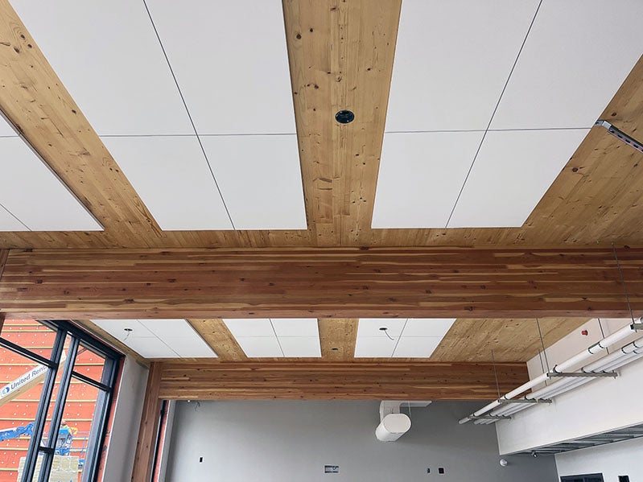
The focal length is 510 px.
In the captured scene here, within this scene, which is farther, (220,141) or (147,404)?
(147,404)

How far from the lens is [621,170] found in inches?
119

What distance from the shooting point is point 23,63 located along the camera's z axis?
2317 mm

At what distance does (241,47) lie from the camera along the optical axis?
2158 millimetres

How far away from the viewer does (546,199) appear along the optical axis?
3.34 metres

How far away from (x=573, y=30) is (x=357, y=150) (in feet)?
3.94

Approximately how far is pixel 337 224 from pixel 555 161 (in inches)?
58.4

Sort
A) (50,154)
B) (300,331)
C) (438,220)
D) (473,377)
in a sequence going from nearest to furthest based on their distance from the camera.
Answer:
(50,154) < (438,220) < (300,331) < (473,377)

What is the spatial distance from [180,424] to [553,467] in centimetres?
647

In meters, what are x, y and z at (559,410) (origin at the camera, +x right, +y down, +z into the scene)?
(3.01, 2.14, 6.41)

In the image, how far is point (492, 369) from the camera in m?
7.44

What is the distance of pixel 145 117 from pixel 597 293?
3.35 metres

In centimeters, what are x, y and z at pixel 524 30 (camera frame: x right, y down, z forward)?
(82, -86, 206)

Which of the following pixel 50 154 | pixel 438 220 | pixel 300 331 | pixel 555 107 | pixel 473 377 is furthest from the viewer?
pixel 473 377

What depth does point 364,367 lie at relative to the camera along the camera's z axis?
7.45m

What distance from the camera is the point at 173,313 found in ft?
12.8

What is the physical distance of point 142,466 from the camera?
704 centimetres

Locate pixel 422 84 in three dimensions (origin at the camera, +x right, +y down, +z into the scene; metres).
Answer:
(0.46, -0.72, 2.34)

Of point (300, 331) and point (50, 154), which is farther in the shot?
point (300, 331)

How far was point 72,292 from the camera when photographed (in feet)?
12.9

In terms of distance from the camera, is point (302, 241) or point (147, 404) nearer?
point (302, 241)

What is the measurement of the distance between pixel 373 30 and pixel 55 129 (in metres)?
1.79

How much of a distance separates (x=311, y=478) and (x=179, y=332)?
13.7ft
